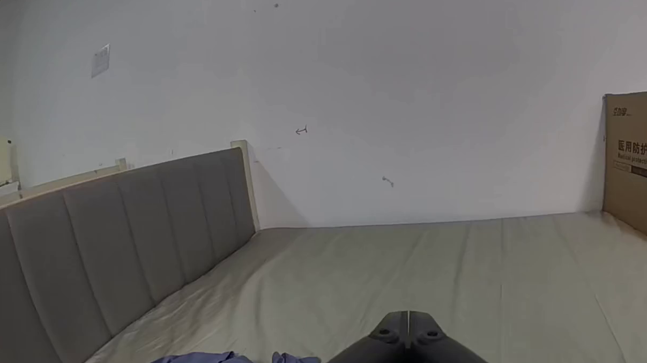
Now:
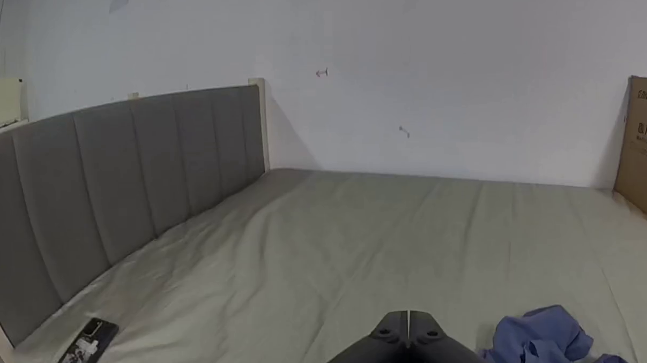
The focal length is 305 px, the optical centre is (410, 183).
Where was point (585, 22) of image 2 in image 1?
[553, 49]
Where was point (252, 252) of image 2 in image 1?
[248, 317]
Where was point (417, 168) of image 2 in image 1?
[405, 216]
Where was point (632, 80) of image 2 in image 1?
[607, 98]
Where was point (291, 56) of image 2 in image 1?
[271, 116]
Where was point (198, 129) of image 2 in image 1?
[185, 197]
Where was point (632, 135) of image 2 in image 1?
[613, 154]
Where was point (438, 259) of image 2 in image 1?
[430, 309]
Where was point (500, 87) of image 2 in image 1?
[477, 126]
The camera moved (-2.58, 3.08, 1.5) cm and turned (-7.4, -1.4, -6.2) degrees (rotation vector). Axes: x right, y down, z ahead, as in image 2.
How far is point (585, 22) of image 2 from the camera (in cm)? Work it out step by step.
Match in image 1: (553, 49)
Lens distortion: too large to triangulate
Estimated depth ≈ 95.6 cm
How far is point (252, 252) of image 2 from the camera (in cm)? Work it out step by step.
Match in image 1: (248, 317)
Lens distortion: too large to triangulate
Estimated depth ≈ 58.9 cm
